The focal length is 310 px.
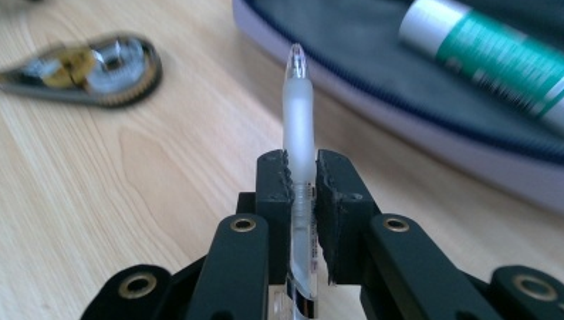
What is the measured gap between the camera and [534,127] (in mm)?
146

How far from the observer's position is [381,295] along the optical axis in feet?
0.224

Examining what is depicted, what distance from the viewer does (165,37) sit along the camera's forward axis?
7.93 inches

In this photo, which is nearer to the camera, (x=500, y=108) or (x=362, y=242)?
(x=362, y=242)

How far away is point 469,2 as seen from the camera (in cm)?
18.1

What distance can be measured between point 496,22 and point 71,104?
248mm

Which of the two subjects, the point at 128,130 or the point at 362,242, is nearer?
the point at 362,242

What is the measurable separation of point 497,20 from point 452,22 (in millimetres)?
45

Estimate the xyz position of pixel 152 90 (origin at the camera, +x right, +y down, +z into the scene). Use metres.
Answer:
(-0.075, -0.041, 0.177)

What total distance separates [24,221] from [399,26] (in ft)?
0.736

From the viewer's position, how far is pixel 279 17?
176mm

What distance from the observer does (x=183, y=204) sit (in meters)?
0.140

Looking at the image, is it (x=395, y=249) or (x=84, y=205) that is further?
(x=84, y=205)

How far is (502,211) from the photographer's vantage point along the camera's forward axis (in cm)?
13.5

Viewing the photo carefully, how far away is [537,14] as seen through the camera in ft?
0.541

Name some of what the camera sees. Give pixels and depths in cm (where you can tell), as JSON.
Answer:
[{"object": "case", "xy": [402, 80], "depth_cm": 16.3}, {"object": "clear pen", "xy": [299, 123]}, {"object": "glue stick", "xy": [495, 60], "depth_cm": 14.5}, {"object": "blurred dispenser", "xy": [88, 67], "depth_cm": 16.7}]

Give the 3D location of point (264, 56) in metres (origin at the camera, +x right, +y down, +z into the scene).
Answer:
(-0.011, -0.064, 0.189)

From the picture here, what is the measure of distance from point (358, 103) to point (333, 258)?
0.251ft
